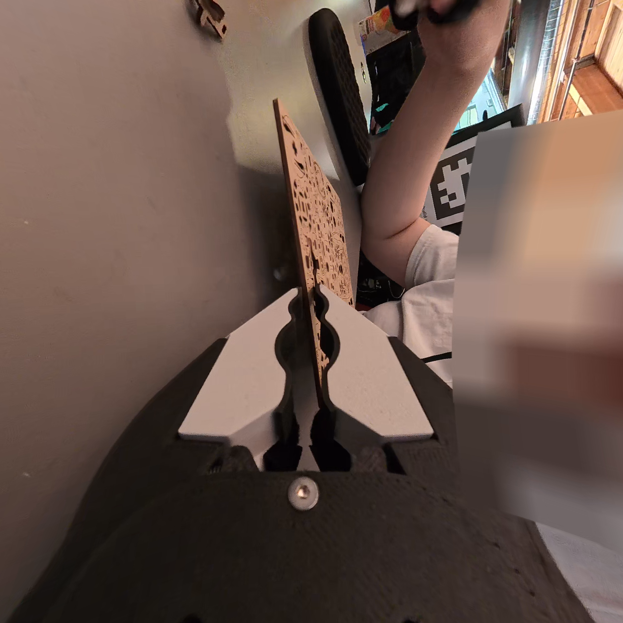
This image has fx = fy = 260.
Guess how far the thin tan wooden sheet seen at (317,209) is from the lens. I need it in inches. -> 6.8 inches.
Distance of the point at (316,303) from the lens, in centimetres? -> 12.9 centimetres.
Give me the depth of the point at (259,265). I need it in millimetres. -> 158 millimetres.
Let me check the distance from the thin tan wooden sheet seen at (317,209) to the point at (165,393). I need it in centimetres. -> 14.1 centimetres.
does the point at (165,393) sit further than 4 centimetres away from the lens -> Yes.
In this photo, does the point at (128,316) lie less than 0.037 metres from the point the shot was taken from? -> No.
